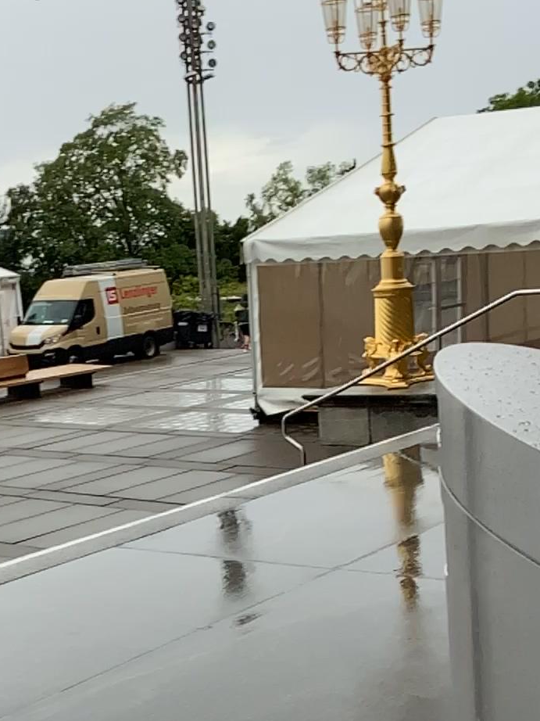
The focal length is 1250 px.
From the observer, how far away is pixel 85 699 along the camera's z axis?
4.00 meters

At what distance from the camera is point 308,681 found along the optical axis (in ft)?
13.4

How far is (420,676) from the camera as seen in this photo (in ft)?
13.4

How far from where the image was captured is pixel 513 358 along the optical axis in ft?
6.03

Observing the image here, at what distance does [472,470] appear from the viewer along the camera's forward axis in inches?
61.6
